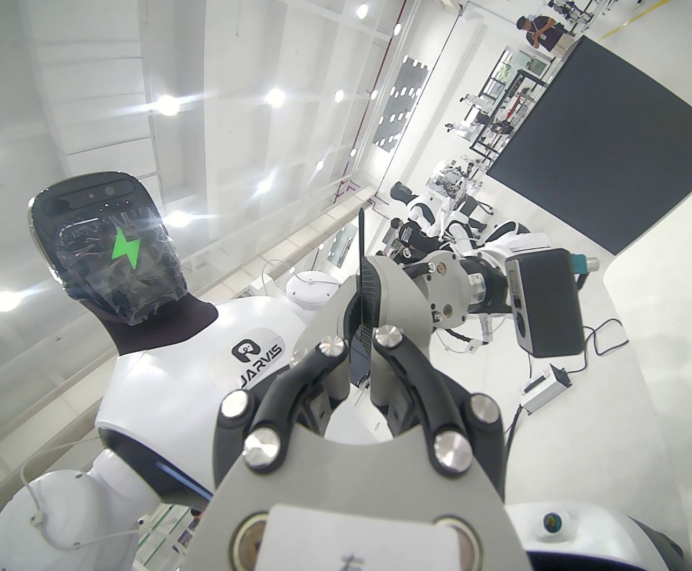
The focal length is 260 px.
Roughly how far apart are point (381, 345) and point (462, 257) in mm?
219

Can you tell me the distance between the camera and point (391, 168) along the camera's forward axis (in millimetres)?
6596

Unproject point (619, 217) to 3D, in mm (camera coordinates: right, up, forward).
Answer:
(1310, 272, 1253)

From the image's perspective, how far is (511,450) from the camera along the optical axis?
1.291 meters

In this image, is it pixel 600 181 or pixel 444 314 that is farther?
pixel 600 181

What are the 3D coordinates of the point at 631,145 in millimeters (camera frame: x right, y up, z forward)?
(1248, 577, 1116)

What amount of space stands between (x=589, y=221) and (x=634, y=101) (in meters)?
0.567

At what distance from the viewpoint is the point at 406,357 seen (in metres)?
0.083

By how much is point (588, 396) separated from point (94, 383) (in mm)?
4774

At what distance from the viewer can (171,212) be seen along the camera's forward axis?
3449mm

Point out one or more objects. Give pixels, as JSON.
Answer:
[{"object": "zip tie", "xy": [361, 242]}]

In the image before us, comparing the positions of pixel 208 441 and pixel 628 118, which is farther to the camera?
pixel 628 118

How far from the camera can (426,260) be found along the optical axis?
0.238m

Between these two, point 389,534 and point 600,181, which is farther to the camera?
point 600,181

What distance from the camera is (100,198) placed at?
33.5 centimetres

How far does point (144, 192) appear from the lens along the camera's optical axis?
15.02 inches

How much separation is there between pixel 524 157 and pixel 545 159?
0.098 meters

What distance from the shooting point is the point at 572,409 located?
1135 millimetres
